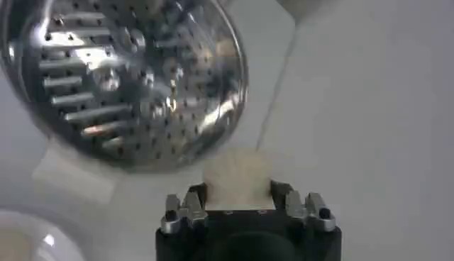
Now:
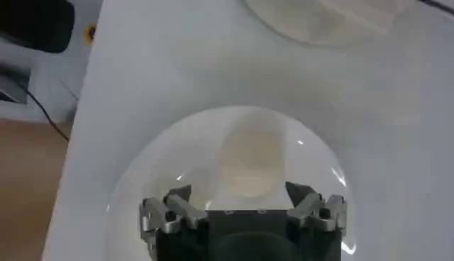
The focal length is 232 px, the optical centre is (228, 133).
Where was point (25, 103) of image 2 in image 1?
out of view
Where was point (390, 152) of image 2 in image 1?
[152, 247]
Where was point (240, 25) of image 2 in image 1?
[39, 133]
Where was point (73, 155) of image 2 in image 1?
out of view
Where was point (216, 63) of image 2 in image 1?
[0, 160]
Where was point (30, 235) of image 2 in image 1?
out of view
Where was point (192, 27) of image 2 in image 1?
out of view
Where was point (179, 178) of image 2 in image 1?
out of view
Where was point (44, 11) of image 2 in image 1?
out of view
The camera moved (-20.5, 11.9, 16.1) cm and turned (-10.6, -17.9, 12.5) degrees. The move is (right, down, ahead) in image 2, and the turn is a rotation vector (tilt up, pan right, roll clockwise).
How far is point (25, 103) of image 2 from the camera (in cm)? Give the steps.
In image 1: out of view, so can't triangulate
Depth by eye ≈ 70.6 cm
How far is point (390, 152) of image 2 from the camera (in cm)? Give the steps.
In image 1: (152, 247)
Lens distortion: small
Without the rotation = (152, 247) rotated by (10.6, 17.9, -12.5) degrees = (248, 199)
Parallax in x = 248 - 390 = -142 px
Pixels from centre = 248 - 228 = 20 px
Depth = (focal length · move right - pixels from centre · move ahead) / parallax = (232 · (-20.5) - 20 · 16.1) / (-142) = (-4756 - 322) / (-142) = -5078 / (-142) = 35.8 cm
